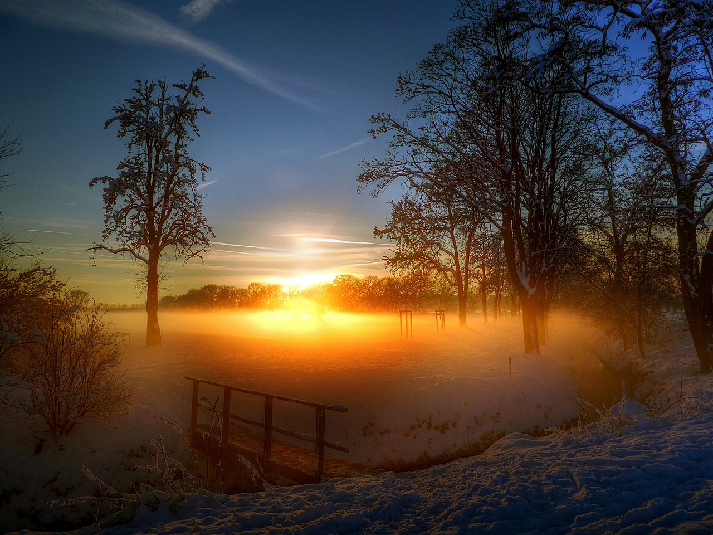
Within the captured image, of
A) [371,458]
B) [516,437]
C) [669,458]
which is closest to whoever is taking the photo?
[669,458]

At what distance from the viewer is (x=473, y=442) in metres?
10.6

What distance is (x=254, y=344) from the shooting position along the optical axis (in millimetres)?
23984

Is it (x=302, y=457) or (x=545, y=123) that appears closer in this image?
(x=302, y=457)

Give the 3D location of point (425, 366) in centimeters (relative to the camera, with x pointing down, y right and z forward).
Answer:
(430, 299, 1591)

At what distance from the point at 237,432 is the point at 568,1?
16692 mm

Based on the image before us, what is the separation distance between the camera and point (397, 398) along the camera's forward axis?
12.0 meters

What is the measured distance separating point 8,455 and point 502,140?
1889cm

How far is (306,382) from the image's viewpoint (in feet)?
47.0

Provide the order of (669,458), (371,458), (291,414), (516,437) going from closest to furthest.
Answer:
(669,458) → (516,437) → (371,458) → (291,414)

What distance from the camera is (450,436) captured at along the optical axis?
1071 cm

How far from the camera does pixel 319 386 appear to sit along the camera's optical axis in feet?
45.3

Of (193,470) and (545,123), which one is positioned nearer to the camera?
(193,470)

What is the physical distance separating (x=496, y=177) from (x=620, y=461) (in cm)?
1176

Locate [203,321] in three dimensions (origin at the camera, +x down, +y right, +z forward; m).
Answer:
(8.29, -23.43, 55.88)

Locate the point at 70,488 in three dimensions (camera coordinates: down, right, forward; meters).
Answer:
(4.86, -6.30, 8.05)

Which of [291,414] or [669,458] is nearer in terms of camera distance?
[669,458]

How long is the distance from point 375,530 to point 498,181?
14600mm

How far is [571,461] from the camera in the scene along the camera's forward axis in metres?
5.76

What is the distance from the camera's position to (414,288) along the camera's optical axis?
28453 millimetres

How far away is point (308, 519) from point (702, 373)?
12.8 metres

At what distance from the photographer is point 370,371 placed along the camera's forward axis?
1505 cm

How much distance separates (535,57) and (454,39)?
3782 millimetres
